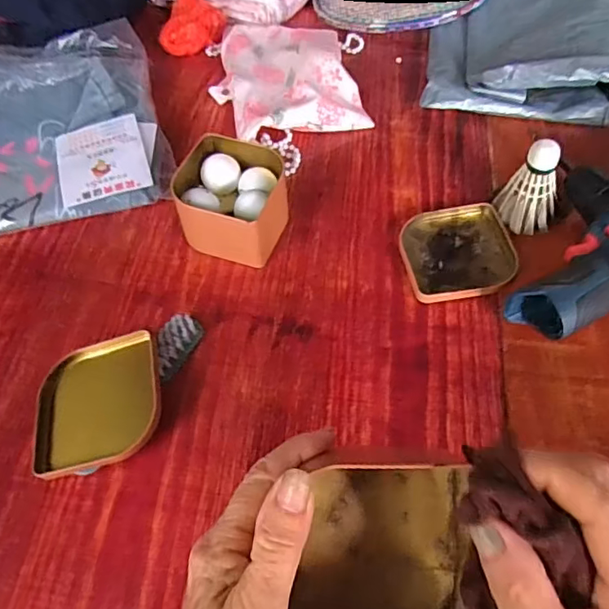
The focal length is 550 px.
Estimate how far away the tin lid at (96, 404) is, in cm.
43.3
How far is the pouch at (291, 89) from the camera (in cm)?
66.1
